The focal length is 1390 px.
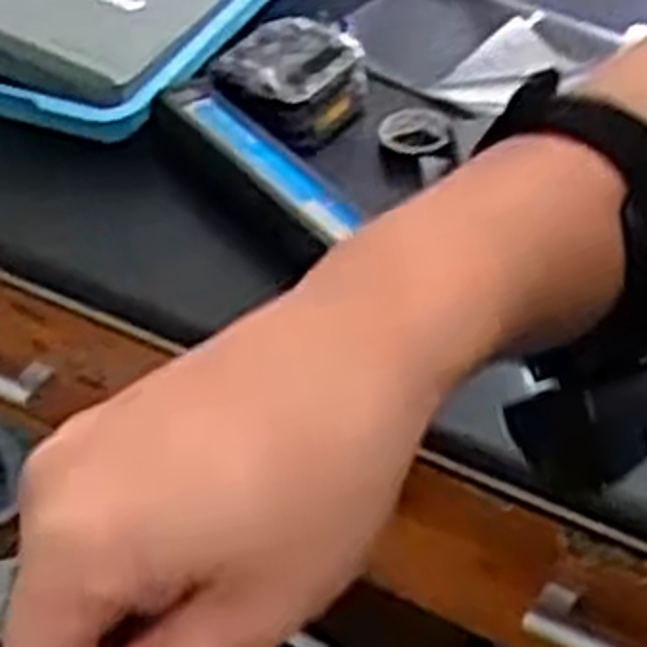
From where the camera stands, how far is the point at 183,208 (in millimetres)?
960

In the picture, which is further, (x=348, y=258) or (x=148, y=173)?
(x=148, y=173)

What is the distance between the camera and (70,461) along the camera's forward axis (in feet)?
1.075

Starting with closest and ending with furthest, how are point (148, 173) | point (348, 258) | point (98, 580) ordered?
point (98, 580) < point (348, 258) < point (148, 173)

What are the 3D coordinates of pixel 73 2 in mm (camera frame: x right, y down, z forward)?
(-188, -242, 1035)

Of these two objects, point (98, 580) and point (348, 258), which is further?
point (348, 258)

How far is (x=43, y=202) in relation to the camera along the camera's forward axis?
3.177 ft

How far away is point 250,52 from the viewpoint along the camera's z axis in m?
1.008

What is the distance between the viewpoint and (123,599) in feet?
1.032

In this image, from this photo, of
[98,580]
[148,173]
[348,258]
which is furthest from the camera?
[148,173]

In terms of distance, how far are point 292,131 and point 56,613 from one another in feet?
2.331

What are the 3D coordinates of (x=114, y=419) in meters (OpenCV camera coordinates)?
(-0.050, 0.023, 0.335)

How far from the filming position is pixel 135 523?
313 millimetres

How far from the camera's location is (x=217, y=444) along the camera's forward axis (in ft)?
1.046

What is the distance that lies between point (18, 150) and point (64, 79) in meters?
0.069

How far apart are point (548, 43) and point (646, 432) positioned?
660 mm

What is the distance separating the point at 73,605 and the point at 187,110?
0.696 meters

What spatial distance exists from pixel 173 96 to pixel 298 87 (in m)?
0.090

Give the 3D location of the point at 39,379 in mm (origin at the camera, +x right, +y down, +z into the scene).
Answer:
(-212, 41, 1036)

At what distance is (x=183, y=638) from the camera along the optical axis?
12.63 inches

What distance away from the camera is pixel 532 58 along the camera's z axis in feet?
3.300

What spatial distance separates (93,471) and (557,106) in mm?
162
